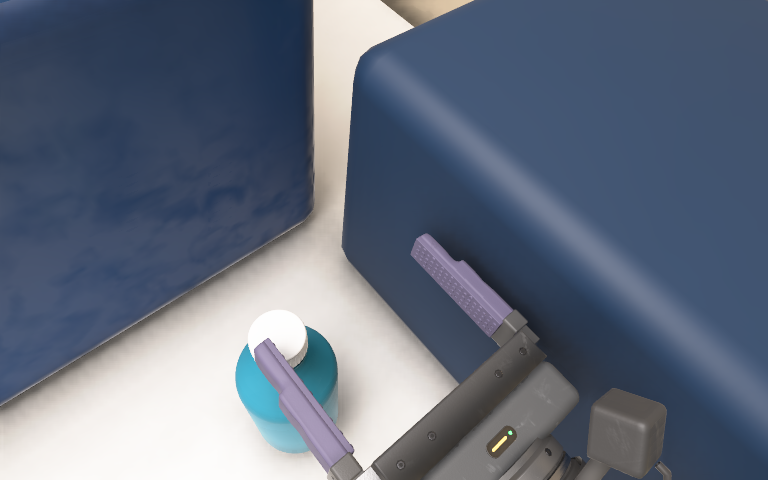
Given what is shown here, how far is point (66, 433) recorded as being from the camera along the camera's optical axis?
42.5cm

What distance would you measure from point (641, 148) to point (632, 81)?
0.060m

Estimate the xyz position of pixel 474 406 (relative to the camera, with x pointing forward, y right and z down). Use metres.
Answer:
(0.263, 0.046, 0.085)

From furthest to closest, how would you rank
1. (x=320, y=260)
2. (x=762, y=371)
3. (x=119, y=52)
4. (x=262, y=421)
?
(x=320, y=260), (x=262, y=421), (x=119, y=52), (x=762, y=371)

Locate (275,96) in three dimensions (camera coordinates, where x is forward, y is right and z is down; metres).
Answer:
(0.379, -0.080, -0.105)

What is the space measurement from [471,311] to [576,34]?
20.5 cm

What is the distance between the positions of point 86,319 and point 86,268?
0.063 meters

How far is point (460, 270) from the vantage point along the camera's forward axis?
1.055ft

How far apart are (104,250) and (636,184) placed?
353 mm

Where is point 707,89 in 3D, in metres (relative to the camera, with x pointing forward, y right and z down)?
(0.339, 0.213, -0.099)

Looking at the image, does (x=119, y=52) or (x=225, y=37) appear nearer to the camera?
(x=119, y=52)

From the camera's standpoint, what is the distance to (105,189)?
33.2cm

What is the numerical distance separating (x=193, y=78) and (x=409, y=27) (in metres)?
0.518

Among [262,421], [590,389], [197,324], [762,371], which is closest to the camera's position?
[762,371]

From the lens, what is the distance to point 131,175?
1.112 ft

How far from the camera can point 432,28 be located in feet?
1.129

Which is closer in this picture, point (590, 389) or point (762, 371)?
point (762, 371)

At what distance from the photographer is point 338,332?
1.632 feet

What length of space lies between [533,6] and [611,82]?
3.34 inches

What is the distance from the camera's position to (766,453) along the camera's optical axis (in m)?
0.233

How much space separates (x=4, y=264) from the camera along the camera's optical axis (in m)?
0.320

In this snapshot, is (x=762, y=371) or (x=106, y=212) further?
(x=106, y=212)

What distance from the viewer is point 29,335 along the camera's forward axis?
380mm
